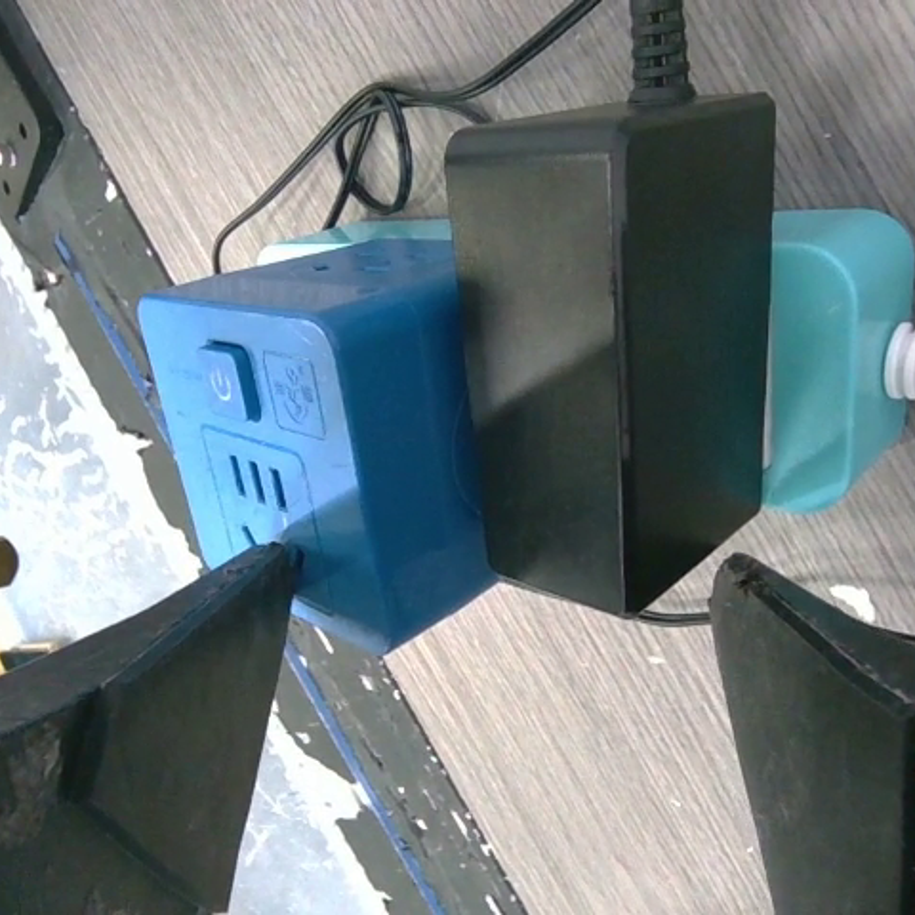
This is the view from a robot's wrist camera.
From this photo, how wide is the black adapter plug seen at (614, 195)?
A) 4.9 cm
B) 39.4 cm
C) 9.8 cm
D) 19.6 cm
A) 4.9 cm
Quick question, how long is the black adapter plug seen at (614, 195)?
A) 7.0 cm
B) 12.3 cm
A) 7.0 cm
What is the distance between the camera and the blue socket block seen at (300, 347)?
A) 19.0 cm
B) 30.6 cm
C) 11.8 cm
C) 11.8 cm
Work out how far the black adapter plug seen at (614, 195) is from the blue socket block seen at (300, 347).
A) 9.9 cm
B) 4.9 cm
B) 4.9 cm
